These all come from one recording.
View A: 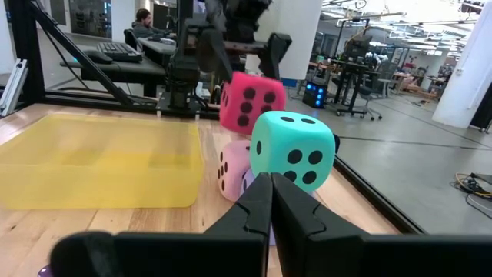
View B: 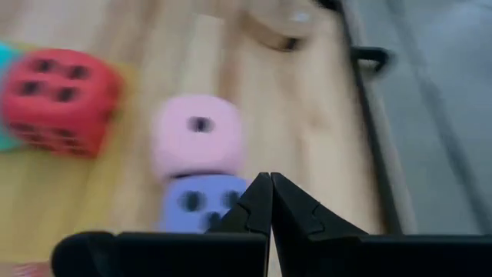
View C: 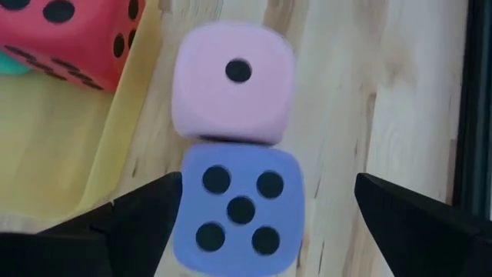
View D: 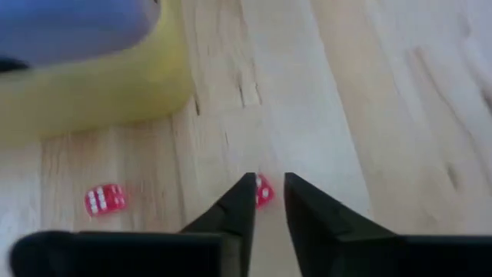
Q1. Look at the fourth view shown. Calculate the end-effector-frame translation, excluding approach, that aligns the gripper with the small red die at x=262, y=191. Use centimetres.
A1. Left by 0.3 cm and down by 1.4 cm

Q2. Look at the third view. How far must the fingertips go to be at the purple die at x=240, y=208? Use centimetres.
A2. 4.7 cm

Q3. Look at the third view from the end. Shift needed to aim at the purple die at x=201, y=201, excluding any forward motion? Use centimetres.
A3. Left by 4.6 cm and down by 5.9 cm

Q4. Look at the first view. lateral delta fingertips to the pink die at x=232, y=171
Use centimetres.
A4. Left by 3.2 cm

